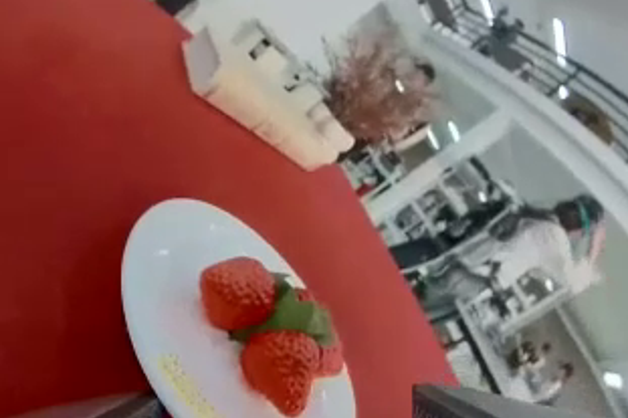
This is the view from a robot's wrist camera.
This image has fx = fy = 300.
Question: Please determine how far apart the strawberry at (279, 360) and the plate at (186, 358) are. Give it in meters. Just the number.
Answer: 0.038

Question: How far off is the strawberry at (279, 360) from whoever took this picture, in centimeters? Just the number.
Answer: 12.2

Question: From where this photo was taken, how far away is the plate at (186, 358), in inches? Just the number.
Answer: 4.4

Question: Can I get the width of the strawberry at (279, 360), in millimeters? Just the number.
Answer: 32

